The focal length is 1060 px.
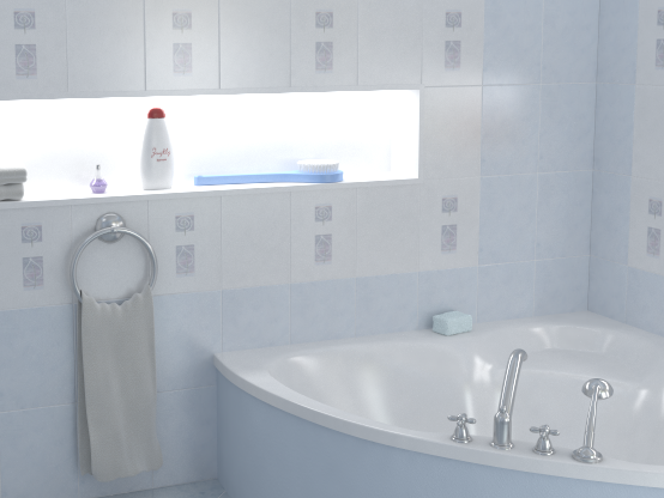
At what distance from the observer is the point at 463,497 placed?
9.47 ft

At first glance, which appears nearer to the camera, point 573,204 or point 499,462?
point 499,462

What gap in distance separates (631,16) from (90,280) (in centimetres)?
214

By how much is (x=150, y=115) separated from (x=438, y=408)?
4.63 feet

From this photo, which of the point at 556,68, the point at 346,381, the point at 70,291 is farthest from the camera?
the point at 556,68

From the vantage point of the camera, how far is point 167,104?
3.58 metres

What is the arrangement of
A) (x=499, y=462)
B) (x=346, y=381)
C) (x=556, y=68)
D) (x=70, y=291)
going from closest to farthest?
(x=499, y=462)
(x=70, y=291)
(x=346, y=381)
(x=556, y=68)

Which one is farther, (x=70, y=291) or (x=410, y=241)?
(x=410, y=241)

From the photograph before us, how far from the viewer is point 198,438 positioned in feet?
12.0

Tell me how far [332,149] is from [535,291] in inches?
38.0

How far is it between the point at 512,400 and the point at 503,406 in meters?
0.05

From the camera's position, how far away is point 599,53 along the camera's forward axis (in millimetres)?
4076

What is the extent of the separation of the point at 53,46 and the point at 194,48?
0.46m

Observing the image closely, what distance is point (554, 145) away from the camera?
13.4ft

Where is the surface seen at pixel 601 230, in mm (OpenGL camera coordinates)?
(1017, 75, -4166)

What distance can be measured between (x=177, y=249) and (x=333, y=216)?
58cm

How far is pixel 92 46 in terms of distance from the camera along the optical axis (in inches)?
128

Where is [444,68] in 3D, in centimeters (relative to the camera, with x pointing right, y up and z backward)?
(40, 64, -381)

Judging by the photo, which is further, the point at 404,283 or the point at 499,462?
the point at 404,283

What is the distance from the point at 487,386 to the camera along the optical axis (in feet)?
12.4

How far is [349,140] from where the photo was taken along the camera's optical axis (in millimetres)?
3913

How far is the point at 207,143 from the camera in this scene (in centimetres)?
367

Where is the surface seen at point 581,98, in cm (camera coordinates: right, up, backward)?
(94, 57, -409)
